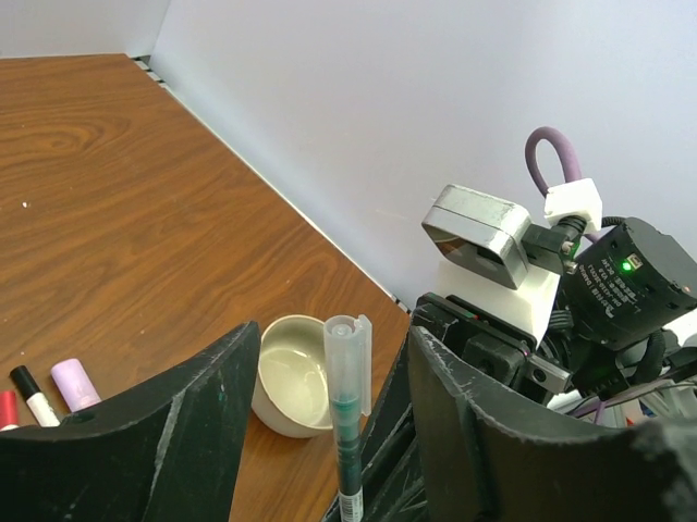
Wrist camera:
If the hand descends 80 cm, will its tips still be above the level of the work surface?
no
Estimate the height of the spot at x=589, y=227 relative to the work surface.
40.9 cm
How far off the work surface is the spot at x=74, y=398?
1.6 cm
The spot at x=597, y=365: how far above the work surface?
33.7 cm
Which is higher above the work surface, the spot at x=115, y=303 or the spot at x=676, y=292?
the spot at x=676, y=292
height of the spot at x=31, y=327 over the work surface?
0.0 cm
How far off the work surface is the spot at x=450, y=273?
34.6 cm
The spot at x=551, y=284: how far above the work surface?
38.0 cm
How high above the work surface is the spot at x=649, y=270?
40.7 cm
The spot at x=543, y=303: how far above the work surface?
37.3 cm
